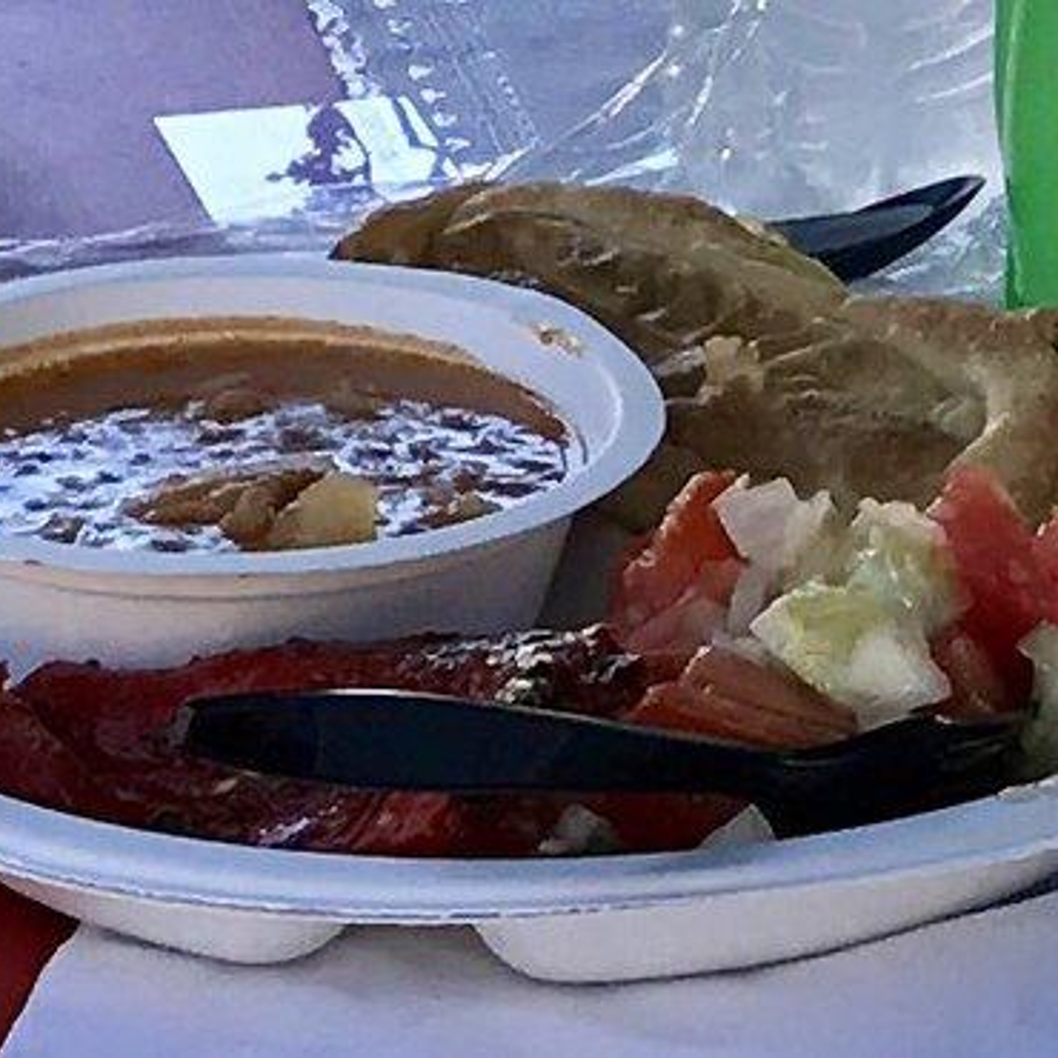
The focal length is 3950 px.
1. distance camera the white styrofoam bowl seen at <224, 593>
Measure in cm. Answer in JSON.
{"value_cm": 52.9}
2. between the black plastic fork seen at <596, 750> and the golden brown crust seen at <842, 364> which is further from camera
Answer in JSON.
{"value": "golden brown crust"}
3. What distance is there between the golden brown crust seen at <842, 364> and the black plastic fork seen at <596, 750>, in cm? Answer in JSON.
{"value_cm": 14.1}
